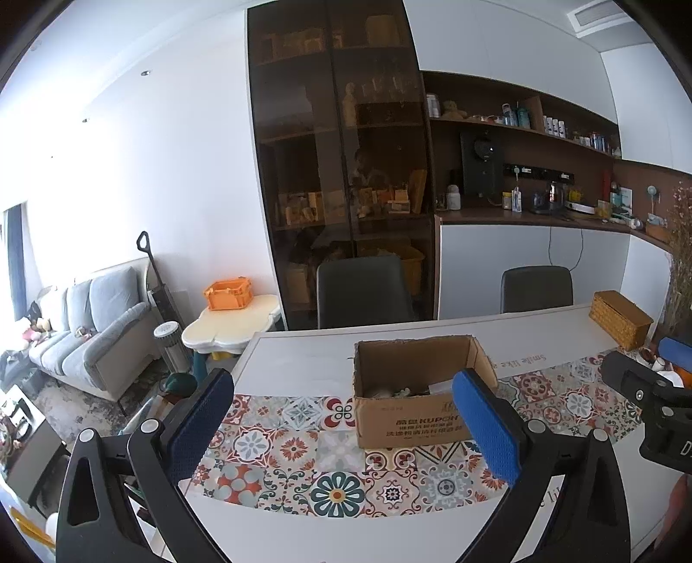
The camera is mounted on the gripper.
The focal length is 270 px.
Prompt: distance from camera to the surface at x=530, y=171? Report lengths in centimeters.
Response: 124.5 centimeters

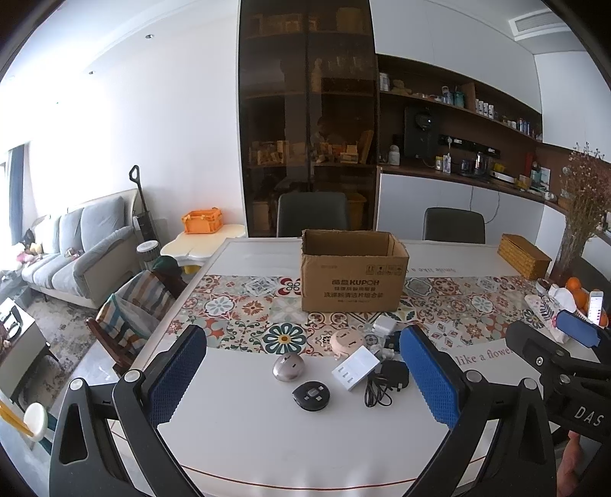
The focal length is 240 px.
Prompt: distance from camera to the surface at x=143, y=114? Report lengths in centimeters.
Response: 145.0 centimeters

